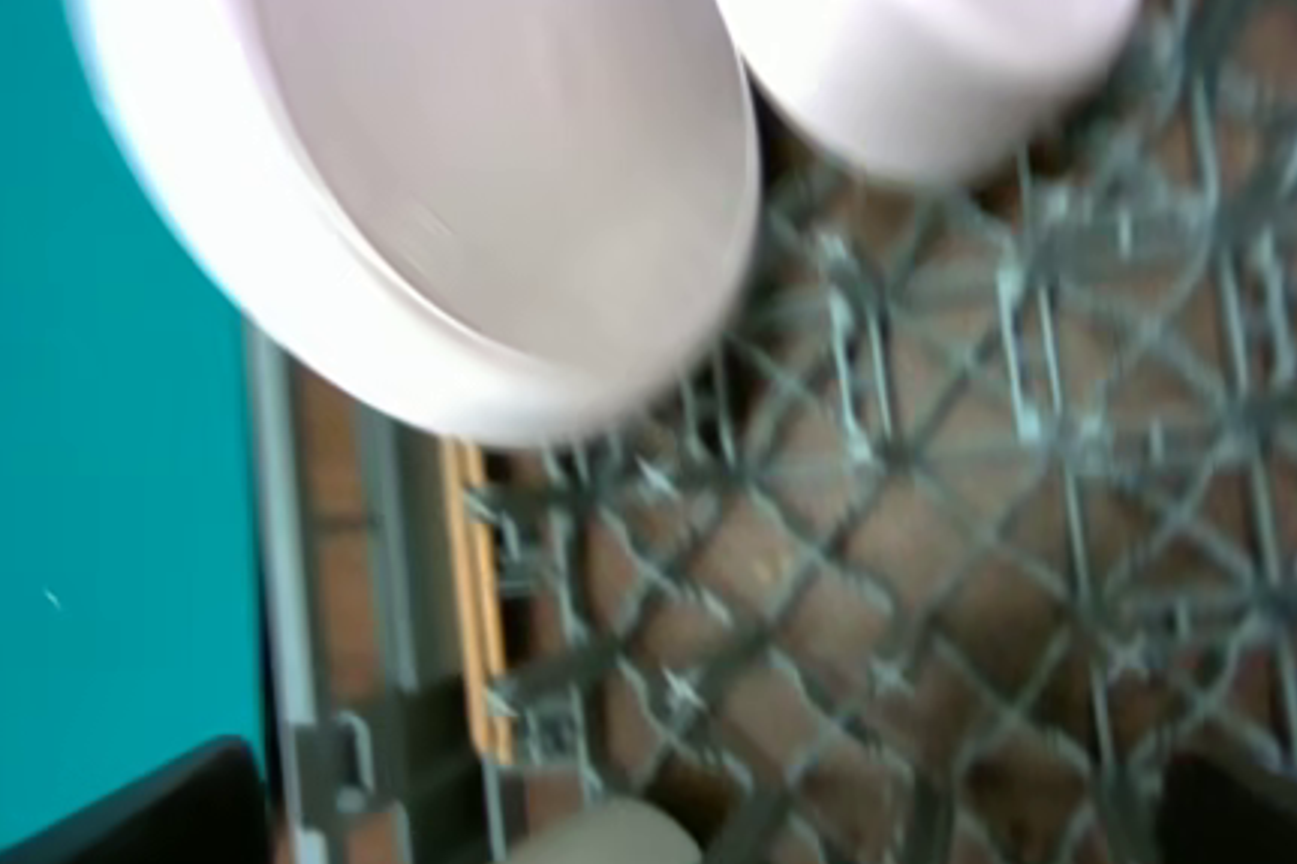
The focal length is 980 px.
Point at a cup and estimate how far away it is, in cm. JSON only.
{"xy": [934, 13], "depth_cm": 21.6}
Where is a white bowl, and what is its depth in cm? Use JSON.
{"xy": [425, 91], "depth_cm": 20.4}
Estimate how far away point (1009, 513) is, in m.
0.309
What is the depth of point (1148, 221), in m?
0.295
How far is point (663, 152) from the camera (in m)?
0.259
